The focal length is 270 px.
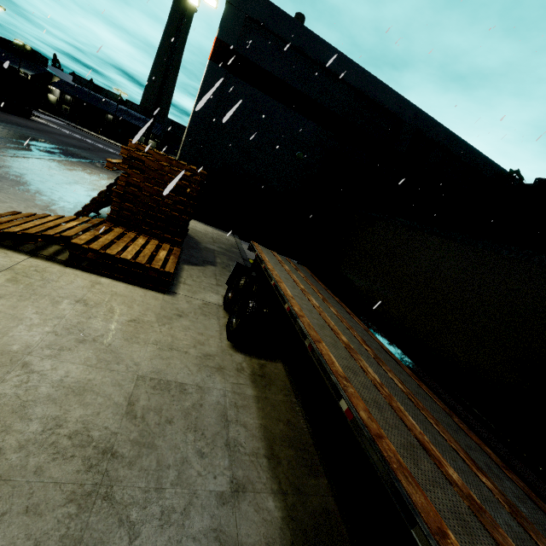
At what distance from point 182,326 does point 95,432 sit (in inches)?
97.4

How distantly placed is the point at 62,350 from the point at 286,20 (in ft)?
54.4

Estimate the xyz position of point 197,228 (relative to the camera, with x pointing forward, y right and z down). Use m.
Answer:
(13.66, -3.78, -2.24)

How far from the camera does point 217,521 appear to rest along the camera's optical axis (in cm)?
250

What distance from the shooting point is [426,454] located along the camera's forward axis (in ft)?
7.80

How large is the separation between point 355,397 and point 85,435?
2.69 metres

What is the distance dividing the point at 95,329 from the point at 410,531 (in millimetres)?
4362

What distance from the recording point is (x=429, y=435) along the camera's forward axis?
8.94 ft

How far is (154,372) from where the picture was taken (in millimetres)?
3844

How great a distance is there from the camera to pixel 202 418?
136 inches

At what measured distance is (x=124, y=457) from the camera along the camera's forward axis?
2.67m

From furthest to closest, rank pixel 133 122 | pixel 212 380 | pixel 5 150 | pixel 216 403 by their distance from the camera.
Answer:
pixel 133 122
pixel 5 150
pixel 212 380
pixel 216 403

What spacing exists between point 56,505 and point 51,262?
4.60 meters

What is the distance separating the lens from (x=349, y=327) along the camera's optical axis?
16.0 ft

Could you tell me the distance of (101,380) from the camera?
336 centimetres

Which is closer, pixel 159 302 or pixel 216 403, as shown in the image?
pixel 216 403

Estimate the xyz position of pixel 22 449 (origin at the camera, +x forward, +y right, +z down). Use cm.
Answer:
(240, -220, 155)

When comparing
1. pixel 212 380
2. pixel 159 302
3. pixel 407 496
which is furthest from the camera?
pixel 159 302

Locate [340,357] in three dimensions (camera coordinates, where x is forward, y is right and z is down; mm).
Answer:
(3418, 849, 1052)

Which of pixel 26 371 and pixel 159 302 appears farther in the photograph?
pixel 159 302

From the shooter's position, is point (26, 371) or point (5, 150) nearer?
point (26, 371)

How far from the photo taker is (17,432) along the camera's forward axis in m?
2.50

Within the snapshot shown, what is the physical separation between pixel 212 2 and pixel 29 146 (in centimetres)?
1351
